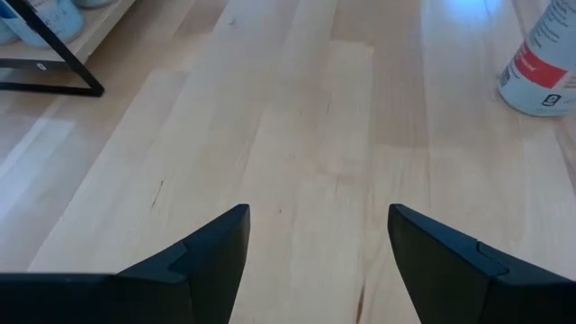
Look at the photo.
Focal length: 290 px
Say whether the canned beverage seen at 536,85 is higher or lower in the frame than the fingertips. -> higher
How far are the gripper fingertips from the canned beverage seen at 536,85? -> 8.4 inches
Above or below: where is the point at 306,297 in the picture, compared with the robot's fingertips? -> below
